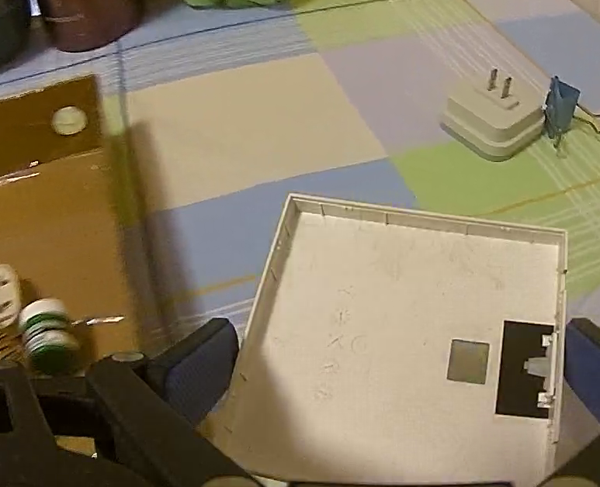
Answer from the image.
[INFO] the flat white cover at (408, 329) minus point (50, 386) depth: 2.4 inches
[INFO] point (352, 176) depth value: 15.0 inches
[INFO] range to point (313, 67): 18.2 inches
